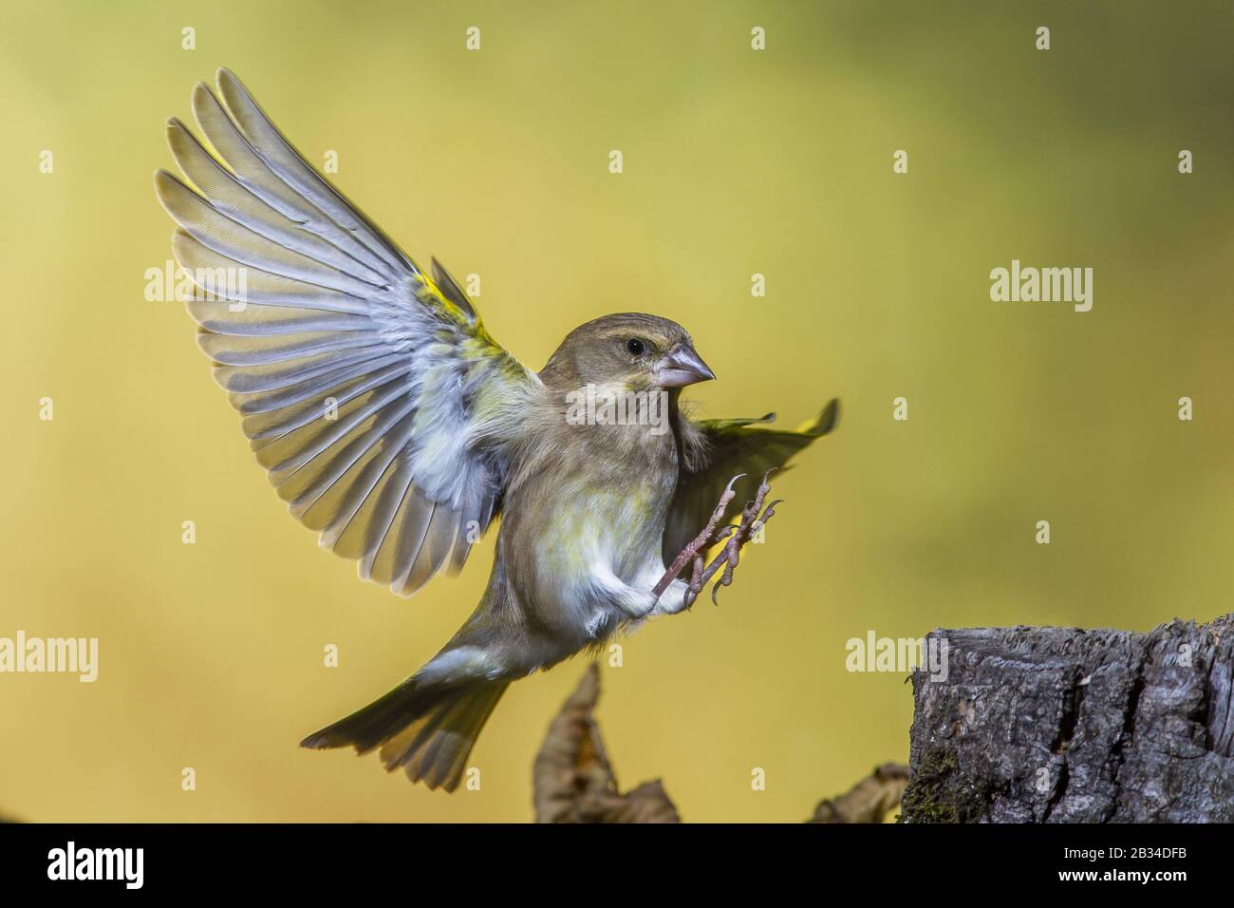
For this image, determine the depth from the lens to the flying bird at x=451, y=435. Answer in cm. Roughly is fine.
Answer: 38 centimetres.
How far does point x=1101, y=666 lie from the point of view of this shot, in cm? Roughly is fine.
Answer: 29 centimetres.
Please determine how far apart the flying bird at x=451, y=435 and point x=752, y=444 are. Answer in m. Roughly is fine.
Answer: 0.08 metres.
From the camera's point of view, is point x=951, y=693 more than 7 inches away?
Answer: Yep.
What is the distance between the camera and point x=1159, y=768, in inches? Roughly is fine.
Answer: 11 inches.
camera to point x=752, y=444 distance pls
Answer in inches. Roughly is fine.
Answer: 16 inches.
